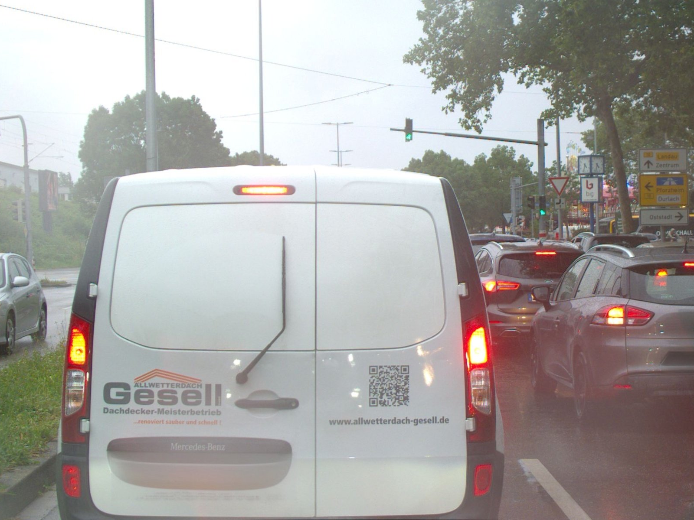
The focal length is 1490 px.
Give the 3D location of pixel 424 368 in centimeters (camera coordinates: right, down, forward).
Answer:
(29, 40, 548)

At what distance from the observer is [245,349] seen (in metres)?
5.49

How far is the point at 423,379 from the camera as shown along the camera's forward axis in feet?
18.0

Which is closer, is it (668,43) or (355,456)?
(355,456)

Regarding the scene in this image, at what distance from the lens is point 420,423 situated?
5511mm

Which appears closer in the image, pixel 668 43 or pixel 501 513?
pixel 501 513

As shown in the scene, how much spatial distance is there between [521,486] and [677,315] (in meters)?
6.13

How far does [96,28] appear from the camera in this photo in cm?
547

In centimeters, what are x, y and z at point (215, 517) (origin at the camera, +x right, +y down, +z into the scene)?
(-48, 94, 546)

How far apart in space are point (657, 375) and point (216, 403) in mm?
6460

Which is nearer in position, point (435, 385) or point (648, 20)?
point (435, 385)

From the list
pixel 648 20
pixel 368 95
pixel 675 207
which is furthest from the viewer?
pixel 675 207

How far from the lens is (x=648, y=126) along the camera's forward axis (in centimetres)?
4343

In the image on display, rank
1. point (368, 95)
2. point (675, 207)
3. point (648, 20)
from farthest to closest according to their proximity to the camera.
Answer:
point (675, 207) > point (648, 20) > point (368, 95)

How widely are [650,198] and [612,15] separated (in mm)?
9678

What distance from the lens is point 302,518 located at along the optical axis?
17.9ft

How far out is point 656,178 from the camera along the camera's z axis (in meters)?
43.4

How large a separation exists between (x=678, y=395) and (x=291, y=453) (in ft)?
21.3

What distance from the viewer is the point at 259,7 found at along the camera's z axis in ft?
17.8

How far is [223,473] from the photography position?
5.45 m

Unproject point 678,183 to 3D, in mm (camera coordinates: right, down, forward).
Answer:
(9687, -2218, 43374)

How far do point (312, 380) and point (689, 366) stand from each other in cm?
644

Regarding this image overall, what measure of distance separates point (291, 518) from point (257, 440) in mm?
309
